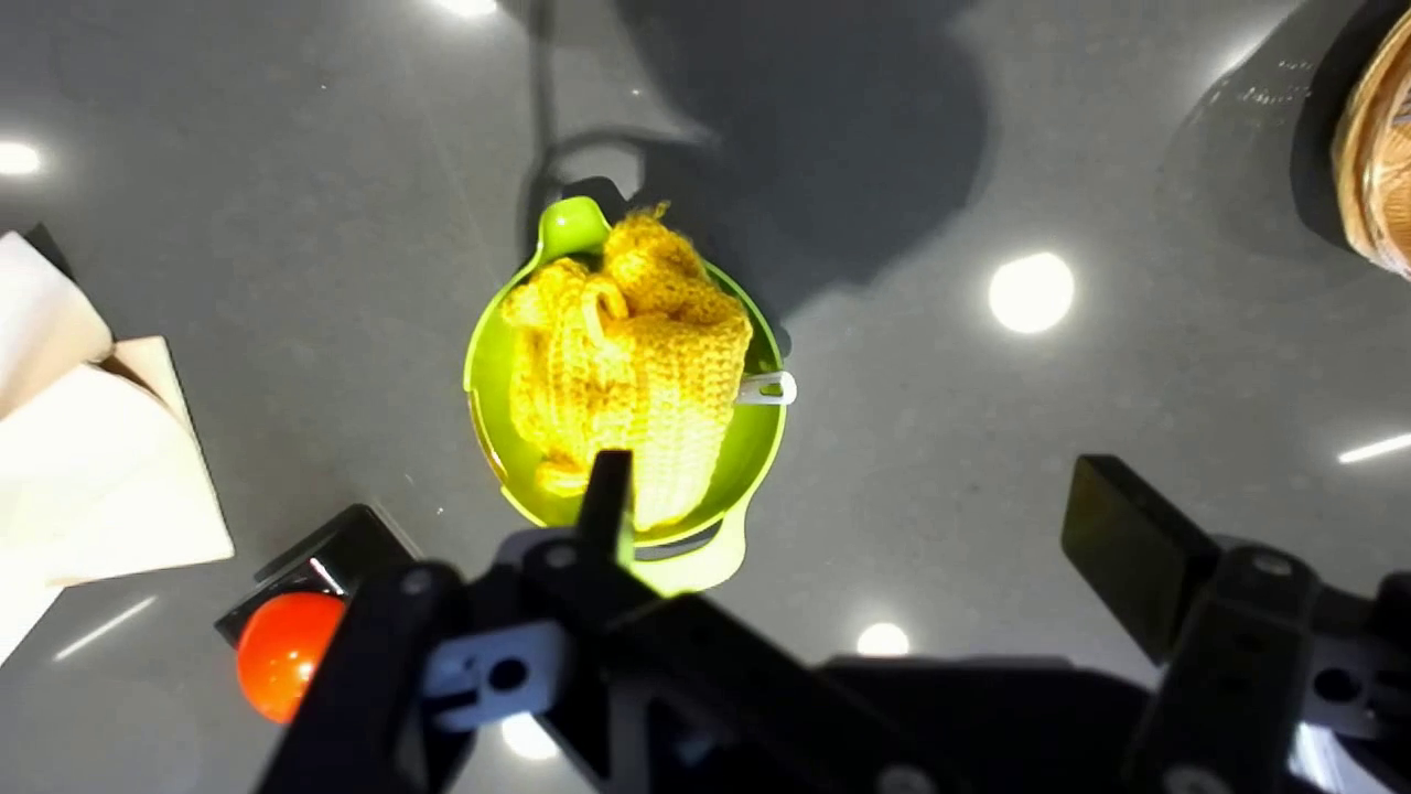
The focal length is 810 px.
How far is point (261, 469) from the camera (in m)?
0.565
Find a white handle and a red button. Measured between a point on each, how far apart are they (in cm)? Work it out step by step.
White handle: at (771, 389), depth ~ 46.6 cm
Red button: at (289, 655), depth ~ 48.7 cm
Offset across the image ~ 32.9 cm
Depth offset = 48.7 - 46.6 = 2.1 cm
Total distance = sqrt(offset across the image**2 + depth offset**2) = sqrt(32.9**2 + 2.1**2) = 33.0 cm
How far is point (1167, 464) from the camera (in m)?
0.572
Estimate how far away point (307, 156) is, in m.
0.512
